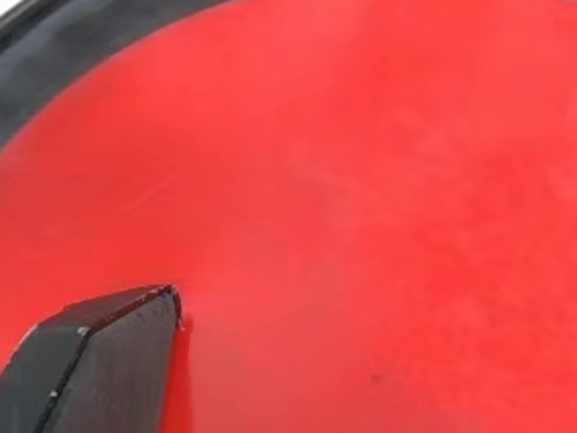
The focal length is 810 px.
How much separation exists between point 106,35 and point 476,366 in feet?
0.241

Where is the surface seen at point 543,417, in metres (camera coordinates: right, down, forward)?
(0.032, 0.025, 0.097)

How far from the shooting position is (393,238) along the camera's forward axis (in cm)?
11.1

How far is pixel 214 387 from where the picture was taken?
0.100 m

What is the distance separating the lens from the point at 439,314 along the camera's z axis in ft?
0.344

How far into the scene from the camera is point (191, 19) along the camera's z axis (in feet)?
0.423

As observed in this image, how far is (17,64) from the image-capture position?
4.75 inches

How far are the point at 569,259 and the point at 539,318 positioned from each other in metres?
0.011

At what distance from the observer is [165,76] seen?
124mm

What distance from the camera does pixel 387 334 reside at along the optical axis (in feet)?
0.340

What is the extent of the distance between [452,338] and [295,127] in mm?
39

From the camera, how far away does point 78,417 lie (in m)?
0.071

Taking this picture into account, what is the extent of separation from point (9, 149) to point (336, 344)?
53mm

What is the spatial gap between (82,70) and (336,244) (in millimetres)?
46

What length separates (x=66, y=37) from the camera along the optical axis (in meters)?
0.124

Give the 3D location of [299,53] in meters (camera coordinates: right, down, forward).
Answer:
(0.002, -0.025, 0.126)

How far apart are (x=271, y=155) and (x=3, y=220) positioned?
37 millimetres

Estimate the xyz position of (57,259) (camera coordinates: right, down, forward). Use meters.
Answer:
(-0.030, 0.006, 0.108)
